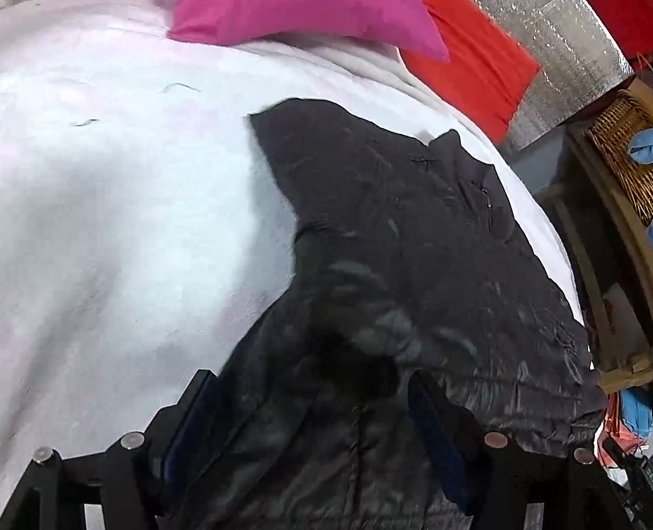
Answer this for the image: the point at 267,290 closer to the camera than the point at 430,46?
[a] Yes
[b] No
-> a
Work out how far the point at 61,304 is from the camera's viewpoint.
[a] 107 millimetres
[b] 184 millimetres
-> a
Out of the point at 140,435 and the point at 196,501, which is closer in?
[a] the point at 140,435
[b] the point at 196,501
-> a
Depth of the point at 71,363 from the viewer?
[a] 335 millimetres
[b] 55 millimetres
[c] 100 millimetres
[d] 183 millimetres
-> c
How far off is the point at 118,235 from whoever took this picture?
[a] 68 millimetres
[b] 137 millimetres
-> b
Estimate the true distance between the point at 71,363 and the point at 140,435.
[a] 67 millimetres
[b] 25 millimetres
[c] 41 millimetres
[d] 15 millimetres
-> a
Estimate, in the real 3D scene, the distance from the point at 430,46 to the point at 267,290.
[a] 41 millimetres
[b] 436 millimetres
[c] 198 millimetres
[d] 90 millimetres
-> b
